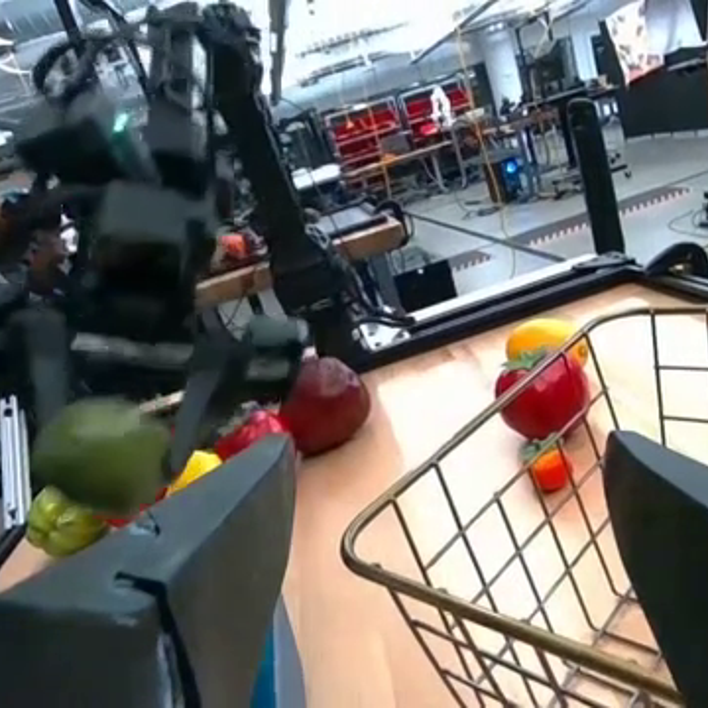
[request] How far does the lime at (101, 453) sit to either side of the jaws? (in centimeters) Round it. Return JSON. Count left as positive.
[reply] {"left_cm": 14}
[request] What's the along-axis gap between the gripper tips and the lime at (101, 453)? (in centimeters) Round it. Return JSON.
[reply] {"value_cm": 15}
